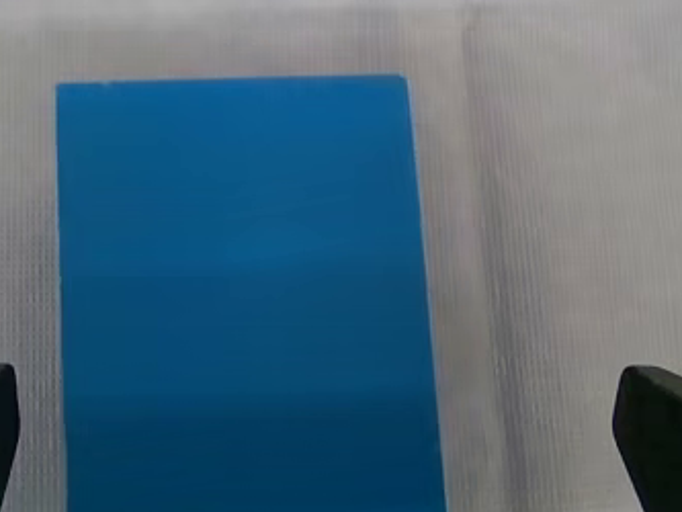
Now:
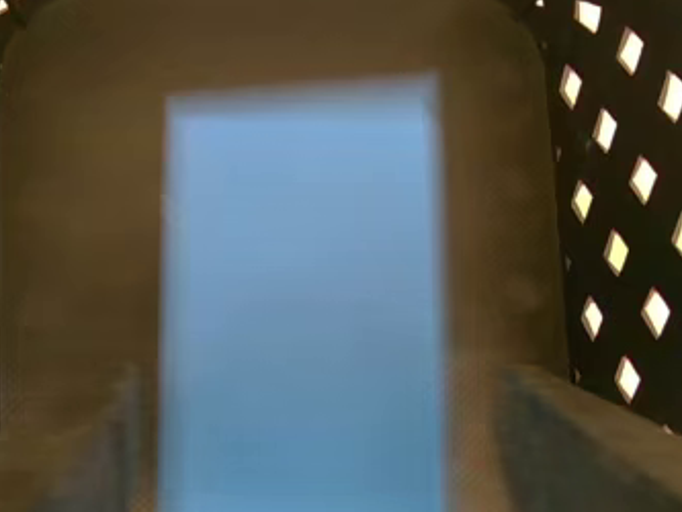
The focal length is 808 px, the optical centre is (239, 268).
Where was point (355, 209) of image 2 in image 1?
out of view
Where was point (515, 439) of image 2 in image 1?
on the gripper
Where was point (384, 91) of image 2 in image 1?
out of view
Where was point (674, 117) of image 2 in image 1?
out of view
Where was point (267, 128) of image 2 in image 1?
out of view
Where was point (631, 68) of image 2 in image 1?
out of view
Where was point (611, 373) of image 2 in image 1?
out of view
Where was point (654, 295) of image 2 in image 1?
out of view
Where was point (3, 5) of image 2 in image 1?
out of view
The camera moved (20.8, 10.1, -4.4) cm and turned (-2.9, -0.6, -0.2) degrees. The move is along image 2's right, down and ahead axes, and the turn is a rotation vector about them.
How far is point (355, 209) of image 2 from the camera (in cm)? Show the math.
Match in image 1: out of view, so can't triangulate
Depth by eye ≈ 17.5 cm
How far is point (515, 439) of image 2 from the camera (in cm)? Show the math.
Match in image 1: it moves with the camera, so can't triangulate
Depth by eye ≈ 10.0 cm
